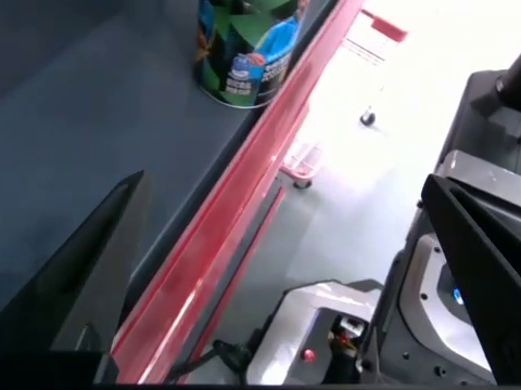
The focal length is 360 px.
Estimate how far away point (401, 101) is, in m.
1.80
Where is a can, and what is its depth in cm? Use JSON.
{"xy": [249, 28], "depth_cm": 21.3}
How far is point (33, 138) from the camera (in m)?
0.22
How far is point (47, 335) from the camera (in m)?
0.07
